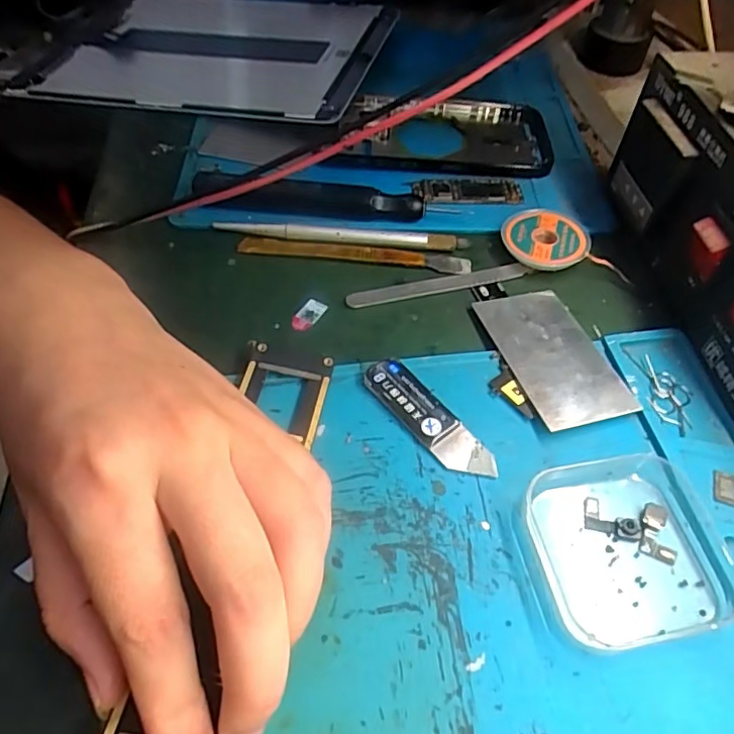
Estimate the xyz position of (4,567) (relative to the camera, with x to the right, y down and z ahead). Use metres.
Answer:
(-0.122, 0.068, 0.202)

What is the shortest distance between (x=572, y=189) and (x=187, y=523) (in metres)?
0.287

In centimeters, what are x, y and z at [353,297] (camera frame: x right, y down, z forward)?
(-0.6, -3.4, 28.4)

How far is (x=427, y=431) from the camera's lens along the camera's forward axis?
0.771ft

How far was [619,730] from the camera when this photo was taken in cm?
17.4

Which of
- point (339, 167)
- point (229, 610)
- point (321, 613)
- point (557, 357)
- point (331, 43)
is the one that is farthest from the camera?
point (331, 43)

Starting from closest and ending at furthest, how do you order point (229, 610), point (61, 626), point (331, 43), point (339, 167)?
point (229, 610) < point (61, 626) < point (339, 167) < point (331, 43)

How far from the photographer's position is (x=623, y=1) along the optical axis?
1.167ft

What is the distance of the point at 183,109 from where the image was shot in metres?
0.384

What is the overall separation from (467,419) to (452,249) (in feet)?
0.345

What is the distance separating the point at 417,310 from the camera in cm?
28.4

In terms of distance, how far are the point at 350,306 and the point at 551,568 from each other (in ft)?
0.485

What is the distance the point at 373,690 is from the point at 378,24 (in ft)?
1.331

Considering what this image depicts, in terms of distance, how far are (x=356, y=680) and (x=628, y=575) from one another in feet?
0.330

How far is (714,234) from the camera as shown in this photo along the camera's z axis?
23.3cm

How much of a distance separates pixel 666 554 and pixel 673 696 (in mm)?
45

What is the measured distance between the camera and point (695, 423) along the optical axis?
0.792 feet

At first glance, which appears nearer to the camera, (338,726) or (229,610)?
(229,610)

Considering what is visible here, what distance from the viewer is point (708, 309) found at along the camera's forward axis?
247 mm

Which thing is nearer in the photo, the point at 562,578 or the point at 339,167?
the point at 562,578

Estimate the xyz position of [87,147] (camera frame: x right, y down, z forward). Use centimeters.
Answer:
(-39.6, -31.1, 83.6)

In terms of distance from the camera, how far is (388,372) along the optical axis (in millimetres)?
249

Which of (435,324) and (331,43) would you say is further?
(331,43)
